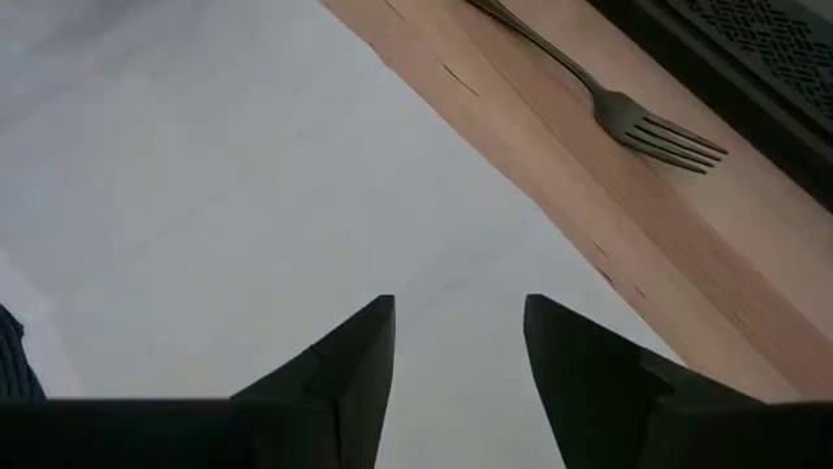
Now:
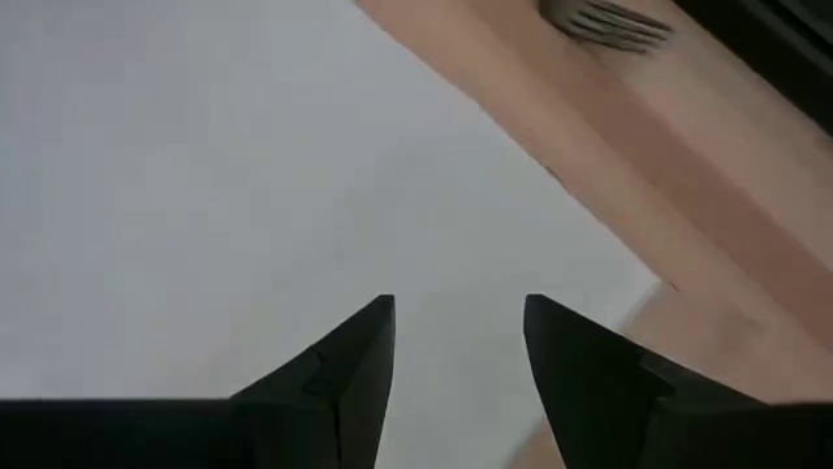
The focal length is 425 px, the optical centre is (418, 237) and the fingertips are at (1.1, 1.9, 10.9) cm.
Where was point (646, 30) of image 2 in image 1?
[702, 151]
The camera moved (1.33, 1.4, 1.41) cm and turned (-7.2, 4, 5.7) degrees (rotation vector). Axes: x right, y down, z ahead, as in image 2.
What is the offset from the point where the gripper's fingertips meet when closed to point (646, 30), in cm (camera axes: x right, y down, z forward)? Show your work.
Same point in image 1: (702, 151)
Lens distortion: small
Without the rotation = (702, 151) rotated by (7.2, -4, -5.7) degrees = (658, 72)
Shift in y = 72 - 30 = 42 px
Pixels from centre = 72 - 237 = -165 px
Depth = (focal length * move down - pixels from centre * move ahead) / shift = (425 * 1.4 - (-165) * 1.41) / 42 = (595 - (-232.65)) / 42 = 827.65 / 42 = 19.7 cm
Right of the camera: about 10.7 cm
Down from the camera: about -9.7 cm
Offset = (right, down, depth) - fingertips = (10.7, -9.7, 19.7) - (1.1, 1.9, 10.9) = (9.6, -11.6, 8.8) cm
Would the fingertips close on that exact spot? no
